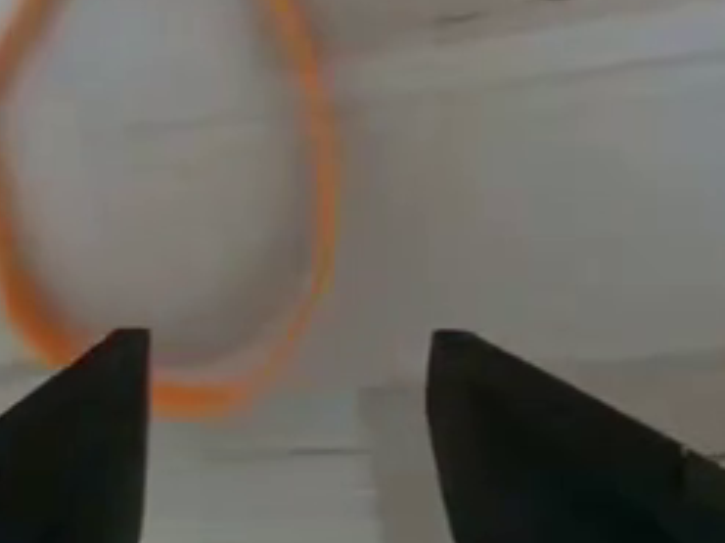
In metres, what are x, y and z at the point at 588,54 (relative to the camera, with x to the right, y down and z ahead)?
(0.027, -0.026, 0.119)

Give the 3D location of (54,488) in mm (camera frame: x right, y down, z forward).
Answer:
(-22, 15, 65)

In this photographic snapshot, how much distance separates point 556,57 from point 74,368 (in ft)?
0.225

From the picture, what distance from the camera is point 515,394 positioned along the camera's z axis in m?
0.090

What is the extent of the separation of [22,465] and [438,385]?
0.050 metres

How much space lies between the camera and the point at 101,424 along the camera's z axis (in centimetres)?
7.7

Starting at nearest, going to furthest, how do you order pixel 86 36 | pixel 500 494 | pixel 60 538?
pixel 60 538 → pixel 500 494 → pixel 86 36

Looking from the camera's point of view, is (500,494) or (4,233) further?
(4,233)

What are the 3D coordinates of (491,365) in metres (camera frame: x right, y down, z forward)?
(0.012, 0.009, 0.098)

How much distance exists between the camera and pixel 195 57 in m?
0.118

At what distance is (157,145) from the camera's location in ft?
0.397

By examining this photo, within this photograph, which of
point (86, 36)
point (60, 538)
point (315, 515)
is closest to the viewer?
point (60, 538)

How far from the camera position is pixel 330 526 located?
13.8 centimetres

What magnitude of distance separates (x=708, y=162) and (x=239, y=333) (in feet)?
0.205

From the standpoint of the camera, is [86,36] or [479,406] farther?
[86,36]

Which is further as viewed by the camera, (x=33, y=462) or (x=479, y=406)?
(x=479, y=406)

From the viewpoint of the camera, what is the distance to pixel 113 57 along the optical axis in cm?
11.7

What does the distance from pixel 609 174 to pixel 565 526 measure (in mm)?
57

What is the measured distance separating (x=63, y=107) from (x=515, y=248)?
0.061 meters

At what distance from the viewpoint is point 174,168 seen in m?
0.122

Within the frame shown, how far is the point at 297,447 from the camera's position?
0.440ft

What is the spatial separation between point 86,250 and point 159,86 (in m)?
0.025

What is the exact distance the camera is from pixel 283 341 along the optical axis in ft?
0.425
